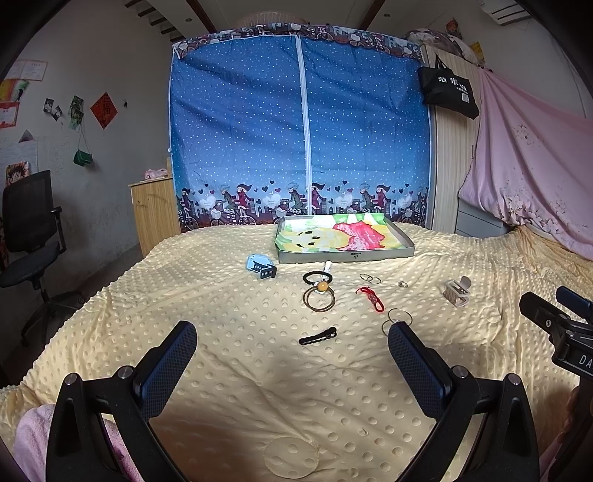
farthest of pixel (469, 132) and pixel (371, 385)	Pixel (469, 132).
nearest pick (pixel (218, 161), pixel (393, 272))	Pixel (393, 272).
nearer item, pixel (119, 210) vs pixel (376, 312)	Pixel (376, 312).
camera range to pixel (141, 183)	130 centimetres.
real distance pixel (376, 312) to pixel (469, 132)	157 centimetres.
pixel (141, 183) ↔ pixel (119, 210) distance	97 centimetres.
